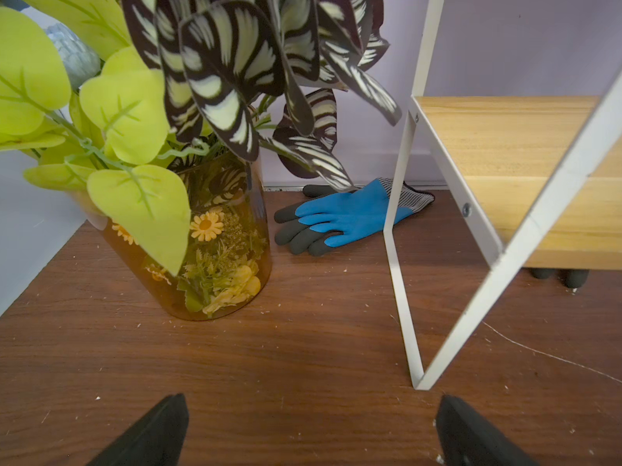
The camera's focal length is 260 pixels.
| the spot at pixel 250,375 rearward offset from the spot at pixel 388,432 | 0.032 m |
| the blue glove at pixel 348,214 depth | 0.361 m |
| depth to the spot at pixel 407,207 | 0.381 m |
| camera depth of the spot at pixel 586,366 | 0.240 m |
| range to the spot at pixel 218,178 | 0.204 m |
